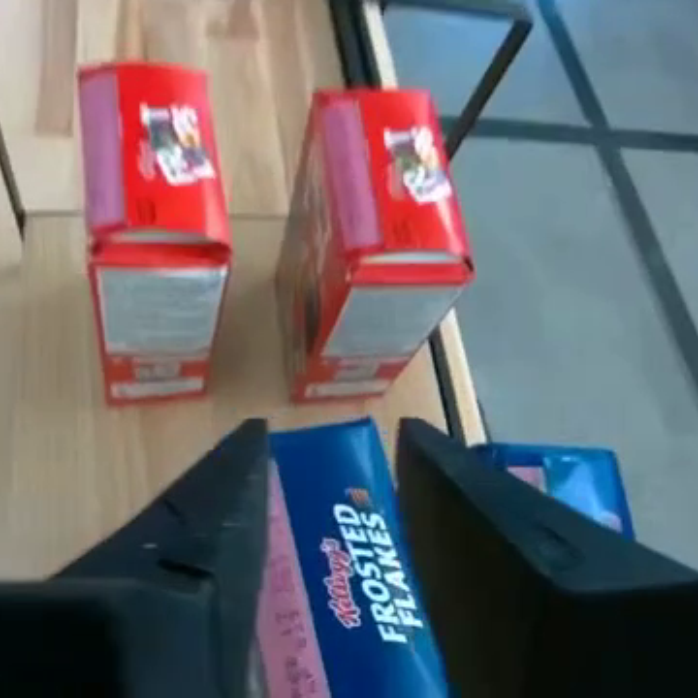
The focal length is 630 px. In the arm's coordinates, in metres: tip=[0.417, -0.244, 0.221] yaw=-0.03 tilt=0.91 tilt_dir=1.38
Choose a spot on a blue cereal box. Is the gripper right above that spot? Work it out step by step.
Blue cereal box: pixel (344, 638)
Spot straight below the gripper: (297, 514)
Offset right in the picture: about 0.011 m
Offset up in the picture: about -0.025 m
Picture right, in the arm's axes = (cos(yaw), sin(yaw)) = (cos(-0.03), sin(-0.03)) = (1.000, -0.030)
Picture up, in the arm's axes = (-sin(yaw), cos(yaw)) = (0.030, 1.000)
Move = offset right * picture right + offset up * picture up = 0.011 * (1.000, -0.030) + (-0.025) * (0.030, 1.000) = (0.010, -0.025) m
New position = tip + move = (0.417, -0.244) + (0.010, -0.025) = (0.427, -0.269) m
Length of the move = sqrt(0.010^2 + (-0.025)^2) = 0.027 m
Lined up (within 0.02 m)? 0.027 >= 0.02, so no
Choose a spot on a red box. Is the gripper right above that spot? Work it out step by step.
Red box: pixel (375, 262)
Spot straight below the gripper: (297, 514)
Offset right in the picture: about 0.023 m
Offset up in the picture: about 0.075 m
Picture right, in the arm's axes = (cos(yaw), sin(yaw)) = (cos(-0.03), sin(-0.03)) = (1.000, -0.030)
Picture up, in the arm's axes = (-sin(yaw), cos(yaw)) = (0.030, 1.000)
Move = offset right * picture right + offset up * picture up = 0.023 * (1.000, -0.030) + 0.075 * (0.030, 1.000) = (0.025, 0.074) m
New position = tip + move = (0.417, -0.244) + (0.025, 0.074) = (0.442, -0.170) m
Length of the move = sqrt(0.025^2 + 0.074^2) = 0.078 m
Lined up (within 0.02 m)? 0.078 >= 0.02, so no
